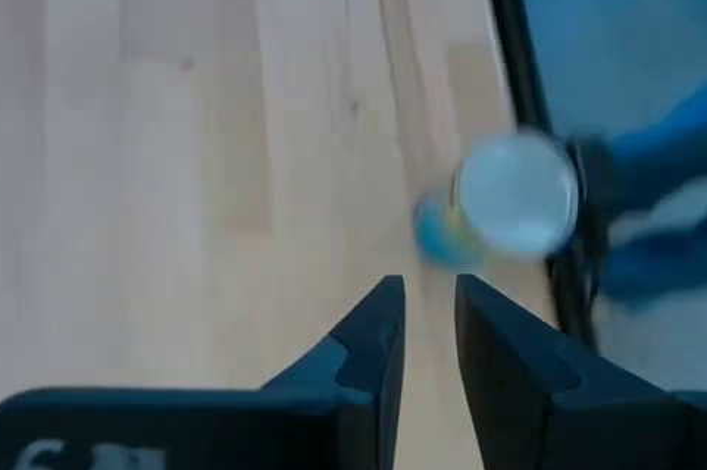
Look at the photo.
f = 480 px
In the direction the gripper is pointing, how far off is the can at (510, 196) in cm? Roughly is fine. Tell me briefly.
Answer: Approximately 14 cm.
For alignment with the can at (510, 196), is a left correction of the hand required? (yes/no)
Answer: no
